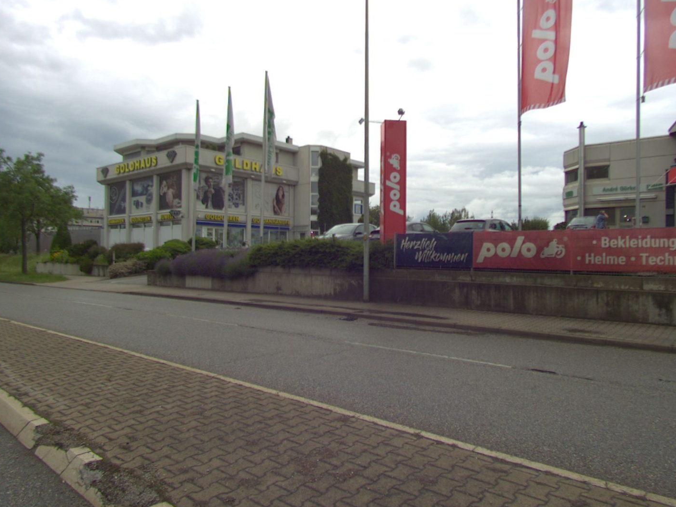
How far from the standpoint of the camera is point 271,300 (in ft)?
52.1

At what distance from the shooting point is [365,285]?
14.7 metres

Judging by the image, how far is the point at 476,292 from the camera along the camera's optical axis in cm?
1264

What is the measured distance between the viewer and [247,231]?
4606 centimetres

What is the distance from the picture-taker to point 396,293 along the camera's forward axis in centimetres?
1426

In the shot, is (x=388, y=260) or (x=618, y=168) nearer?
(x=388, y=260)

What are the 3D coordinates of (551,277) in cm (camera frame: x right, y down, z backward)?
(513, 56, -1152)

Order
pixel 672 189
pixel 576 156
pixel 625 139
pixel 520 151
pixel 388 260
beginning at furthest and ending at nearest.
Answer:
1. pixel 576 156
2. pixel 625 139
3. pixel 672 189
4. pixel 388 260
5. pixel 520 151

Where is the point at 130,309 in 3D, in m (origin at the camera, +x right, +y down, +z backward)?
(-5.93, 1.56, -13.73)

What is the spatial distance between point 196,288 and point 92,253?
1014 inches

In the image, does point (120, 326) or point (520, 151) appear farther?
point (520, 151)

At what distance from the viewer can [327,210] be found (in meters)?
50.0

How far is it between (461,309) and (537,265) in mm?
2219

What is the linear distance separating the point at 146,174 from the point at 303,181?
15308mm

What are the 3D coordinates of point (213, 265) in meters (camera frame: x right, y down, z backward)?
(-5.11, 0.45, -19.72)

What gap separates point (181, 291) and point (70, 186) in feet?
64.1

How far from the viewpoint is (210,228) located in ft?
142

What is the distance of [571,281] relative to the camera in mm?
11215

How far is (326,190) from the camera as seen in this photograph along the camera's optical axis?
50.0 metres

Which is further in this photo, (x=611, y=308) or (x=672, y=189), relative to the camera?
(x=672, y=189)

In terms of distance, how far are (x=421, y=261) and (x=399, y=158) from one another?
3.64 metres

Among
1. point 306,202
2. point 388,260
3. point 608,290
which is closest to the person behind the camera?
point 608,290

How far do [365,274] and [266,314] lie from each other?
3541mm
